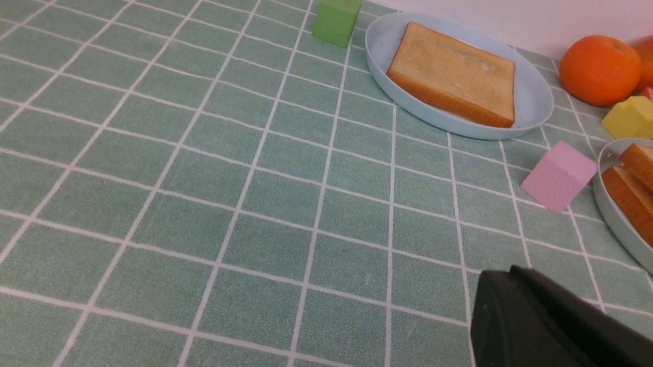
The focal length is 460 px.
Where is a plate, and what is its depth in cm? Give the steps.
Pixel: (533, 96)
Opposite edges: (366, 33), (543, 122)
Size in pixels = √((543 − 366)² + (122 − 33)²) = 198 px
Physical size ≈ 17.9 cm
Depth = focal length × physical size ÷ size in pixels = 460 × 17.9 ÷ 198 = 41.6 cm
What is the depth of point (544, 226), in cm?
33.4
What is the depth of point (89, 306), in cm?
21.1
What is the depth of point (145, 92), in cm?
32.2
